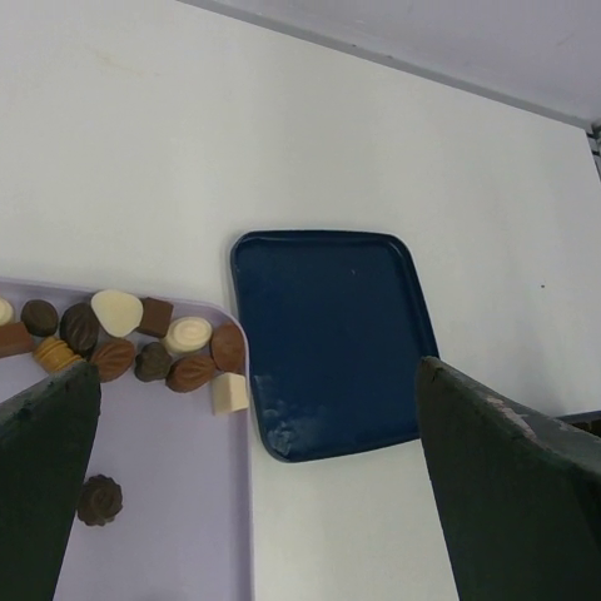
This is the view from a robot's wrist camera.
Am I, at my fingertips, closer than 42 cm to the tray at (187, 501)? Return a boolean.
true
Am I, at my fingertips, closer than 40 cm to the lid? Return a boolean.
true
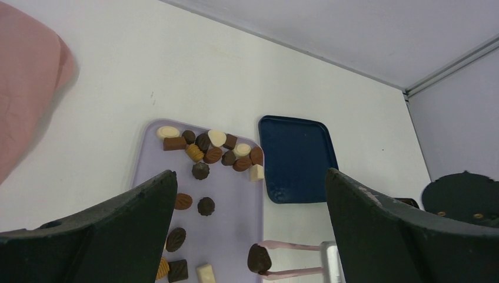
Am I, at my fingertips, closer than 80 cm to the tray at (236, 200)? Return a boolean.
true
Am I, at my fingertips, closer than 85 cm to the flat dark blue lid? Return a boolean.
true
